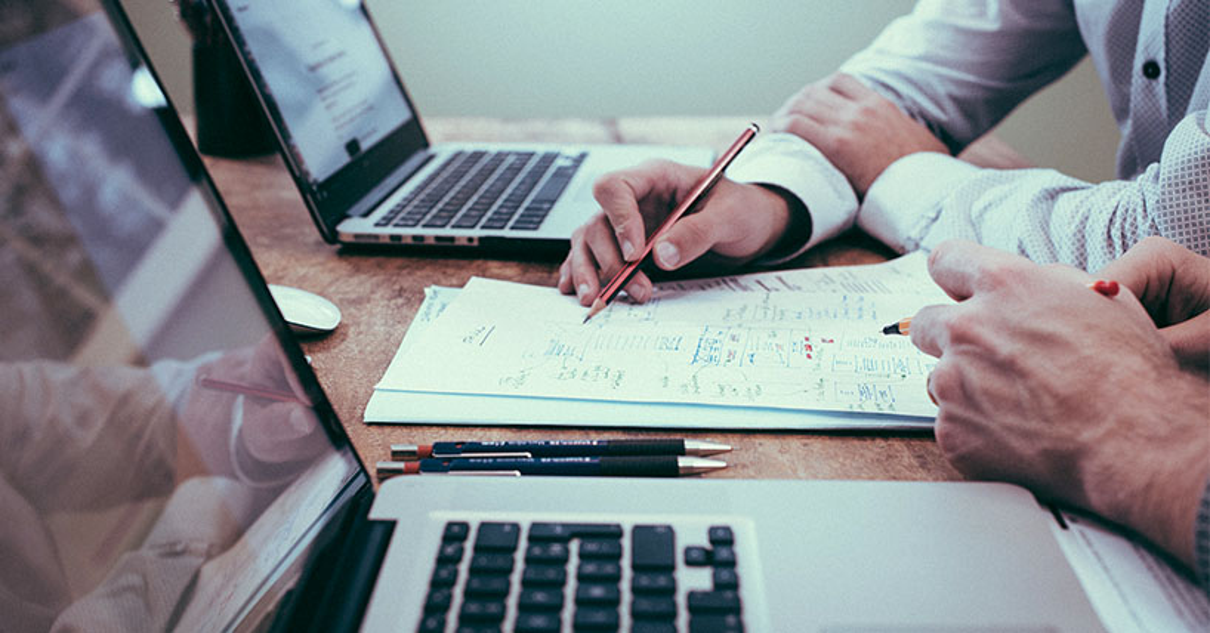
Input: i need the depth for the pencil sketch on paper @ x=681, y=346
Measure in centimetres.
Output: approximately 40.5 centimetres
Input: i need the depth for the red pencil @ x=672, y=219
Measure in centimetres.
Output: approximately 46.7 centimetres
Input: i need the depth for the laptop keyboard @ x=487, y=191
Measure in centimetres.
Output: approximately 58.0 centimetres
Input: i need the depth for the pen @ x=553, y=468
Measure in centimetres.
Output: approximately 32.5 centimetres
